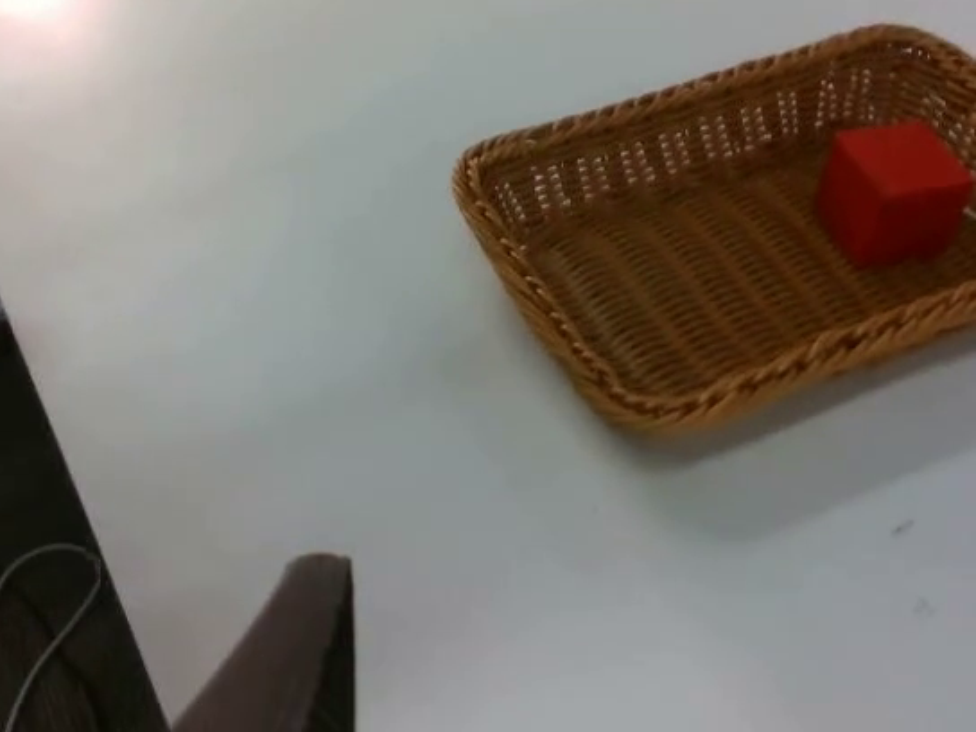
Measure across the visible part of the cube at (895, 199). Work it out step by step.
Actual span ≈ 6.7 cm
Opposite edges: (887, 126), (902, 258)
Apparent span = √((902 − 887)² + (258 − 126)²) = 133 px
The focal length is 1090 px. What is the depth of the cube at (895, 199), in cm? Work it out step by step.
Depth = focal length × actual span ÷ apparent span = 1090 × 6.7 ÷ 133 = 54.9 cm
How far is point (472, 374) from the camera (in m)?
0.55
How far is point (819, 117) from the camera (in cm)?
63.1
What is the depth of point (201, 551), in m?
0.49
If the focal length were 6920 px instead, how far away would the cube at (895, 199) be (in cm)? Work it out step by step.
Depth = focal length × actual span ÷ apparent span = 6920 × 6.7 ÷ 133 = 348.6 cm
